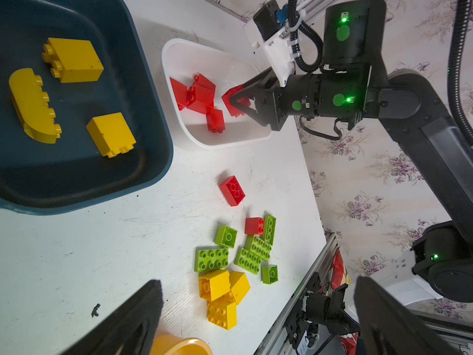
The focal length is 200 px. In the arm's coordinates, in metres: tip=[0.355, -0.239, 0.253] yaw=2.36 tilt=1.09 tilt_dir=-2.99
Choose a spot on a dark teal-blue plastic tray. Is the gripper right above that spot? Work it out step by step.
Dark teal-blue plastic tray: pixel (38, 178)
Going straight down, the gripper lands at: (115, 263)
Offset right in the picture: about -0.087 m
Offset up in the picture: about 0.082 m
Picture right, in the arm's axes = (cos(yaw), sin(yaw)) = (cos(2.36), sin(2.36)) = (-0.710, 0.704)
Picture up, in the arm's axes = (-sin(yaw), cos(yaw)) = (-0.704, -0.710)
Move = offset right * picture right + offset up * picture up = -0.087 * (-0.710, 0.704) + 0.082 * (-0.704, -0.710) = (0.004, -0.119) m
New position = tip + move = (0.355, -0.239) + (0.004, -0.119) = (0.359, -0.358) m
Length of the move = sqrt(0.004^2 + (-0.119)^2) = 0.119 m
Lined up (within 0.02 m)? 0.119 >= 0.02, so no
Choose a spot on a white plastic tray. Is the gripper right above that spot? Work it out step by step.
White plastic tray: pixel (188, 58)
Going straight down, the gripper lands at: (115, 263)
Offset right in the picture: about 0.035 m
Offset up in the picture: about 0.307 m
Picture right, in the arm's axes = (cos(yaw), sin(yaw)) = (cos(2.36), sin(2.36)) = (-0.710, 0.704)
Picture up, in the arm's axes = (-sin(yaw), cos(yaw)) = (-0.704, -0.710)
Move = offset right * picture right + offset up * picture up = 0.035 * (-0.710, 0.704) + 0.307 * (-0.704, -0.710) = (-0.241, -0.193) m
New position = tip + move = (0.355, -0.239) + (-0.241, -0.193) = (0.114, -0.432) m
Length of the move = sqrt((-0.241)^2 + (-0.193)^2) = 0.309 m
Lined up (within 0.02 m)? 0.309 >= 0.02, so no
